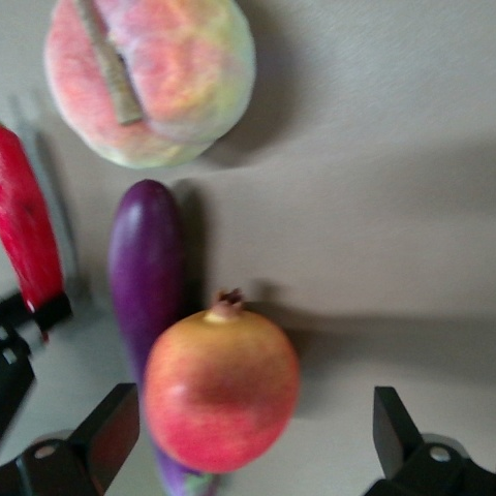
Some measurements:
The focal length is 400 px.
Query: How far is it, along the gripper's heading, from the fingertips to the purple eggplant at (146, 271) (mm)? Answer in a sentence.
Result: Along the gripper's pointing direction, the purple eggplant at (146, 271) lies ahead of the fingertips by 40 mm.
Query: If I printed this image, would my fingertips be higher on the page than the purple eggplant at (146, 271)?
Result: No.
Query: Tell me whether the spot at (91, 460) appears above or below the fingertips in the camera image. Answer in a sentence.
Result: In the camera image, the spot at (91, 460) is below the fingertips.
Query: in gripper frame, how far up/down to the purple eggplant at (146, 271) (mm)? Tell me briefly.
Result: The gripper should go 45 mm up.
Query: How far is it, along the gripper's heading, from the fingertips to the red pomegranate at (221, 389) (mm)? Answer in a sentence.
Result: Along the gripper's pointing direction, the red pomegranate at (221, 389) lies ahead of the fingertips by 6 mm.
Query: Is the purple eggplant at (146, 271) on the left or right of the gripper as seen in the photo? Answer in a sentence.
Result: For alignment with the purple eggplant at (146, 271), the direction of travel is left.
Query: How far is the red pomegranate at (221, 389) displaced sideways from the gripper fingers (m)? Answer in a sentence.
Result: The left/right gap between the gripper fingers and the red pomegranate at (221, 389) measures 0.016 m to the left.
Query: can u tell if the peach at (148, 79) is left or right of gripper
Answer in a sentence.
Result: To bring the tool in line with the peach at (148, 79), nudge it left.
